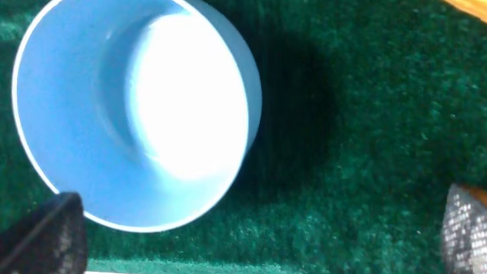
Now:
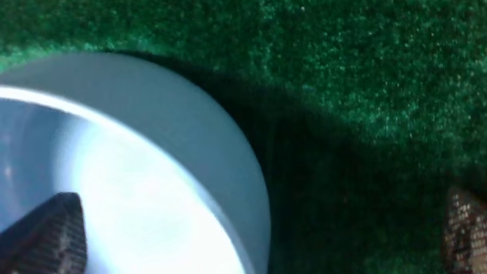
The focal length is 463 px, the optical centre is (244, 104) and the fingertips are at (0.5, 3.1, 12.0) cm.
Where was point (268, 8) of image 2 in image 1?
out of view
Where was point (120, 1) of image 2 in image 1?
out of view
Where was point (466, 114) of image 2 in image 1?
[383, 28]
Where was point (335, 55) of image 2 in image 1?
out of view
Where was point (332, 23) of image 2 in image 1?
out of view
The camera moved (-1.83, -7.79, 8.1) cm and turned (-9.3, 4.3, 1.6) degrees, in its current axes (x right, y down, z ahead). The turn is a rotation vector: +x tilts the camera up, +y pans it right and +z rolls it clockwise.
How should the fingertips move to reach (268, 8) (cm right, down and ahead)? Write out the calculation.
In image 1: out of view, so can't triangulate
Estimated depth ≈ 14.0 cm
Right of the camera = (x - centre x) * depth / focal length = (268 - 244) * 14.0 / 463 = 0.7 cm
Down from the camera = (y - centre y) * depth / focal length = (8 - 104) * 14.0 / 463 = -2.9 cm
From the fingertips = (right, down, depth) - fingertips = (0.7, -2.9, 14.0) - (0.5, 3.1, 12.0) = (0.2, -6.0, 2.0) cm
Between the fingers? no
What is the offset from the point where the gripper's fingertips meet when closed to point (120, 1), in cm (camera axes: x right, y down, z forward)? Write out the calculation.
In image 1: out of view, so can't triangulate
Estimated depth ≈ 14.7 cm
Right of the camera = (x - centre x) * depth / focal length = (120 - 244) * 14.7 / 463 = -3.9 cm
Down from the camera = (y - centre y) * depth / focal length = (1 - 104) * 14.7 / 463 = -3.3 cm
From the fingertips = (right, down, depth) - fingertips = (-3.9, -3.3, 14.7) - (0.5, 3.1, 12.0) = (-4.4, -6.4, 2.7) cm
Between the fingers? no
